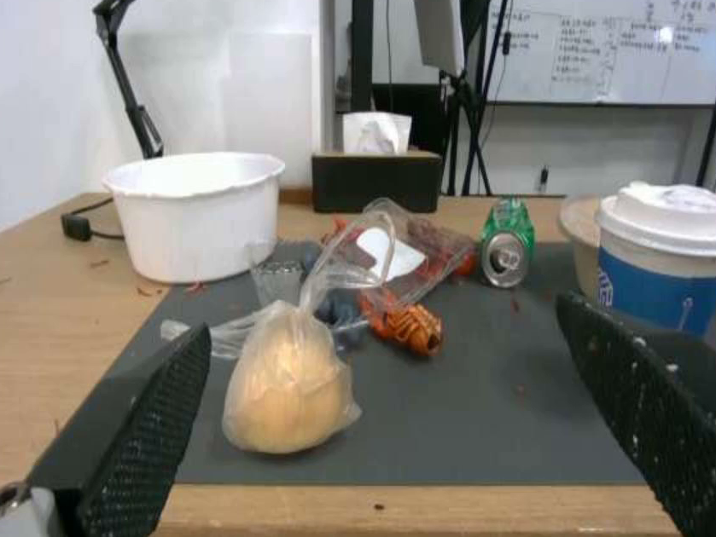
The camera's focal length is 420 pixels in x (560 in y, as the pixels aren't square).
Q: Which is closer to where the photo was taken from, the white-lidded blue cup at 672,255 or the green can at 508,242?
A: white-lidded blue cup
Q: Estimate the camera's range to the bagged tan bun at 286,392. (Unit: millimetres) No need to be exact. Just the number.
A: 262
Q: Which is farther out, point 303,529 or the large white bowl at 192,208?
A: large white bowl at 192,208
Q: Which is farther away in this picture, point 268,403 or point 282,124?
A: point 282,124
